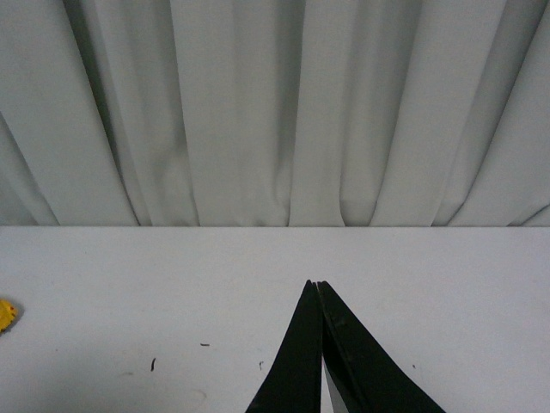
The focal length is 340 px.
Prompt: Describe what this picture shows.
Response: A mostly bare white surface with a few dark marks sits in front of a pale grey curtain, with a black pointed gripper at the bottom and a small yellow-orange object at the left edge.

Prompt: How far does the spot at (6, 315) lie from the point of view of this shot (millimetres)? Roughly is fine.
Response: 385 mm

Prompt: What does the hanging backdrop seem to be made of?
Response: Fabric

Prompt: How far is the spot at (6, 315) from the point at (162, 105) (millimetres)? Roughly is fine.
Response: 304 mm

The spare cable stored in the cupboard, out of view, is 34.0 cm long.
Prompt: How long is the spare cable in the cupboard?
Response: 34.0 cm

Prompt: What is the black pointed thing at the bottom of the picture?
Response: The gripper's fingers

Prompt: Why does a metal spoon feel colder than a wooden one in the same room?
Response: Metal conducts heat away from your hand faster than wood does.

